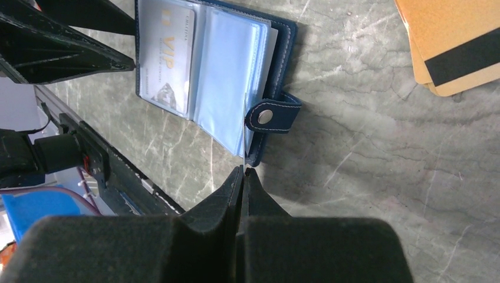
> If the left and right halves of the photo were swapped, would the pale credit card at <165, 17> end up in the left half?
no
> From the camera's perspective, should a hand pushing the pale credit card at <165, 17> sideways toward the gripper start on its left or right side?
left
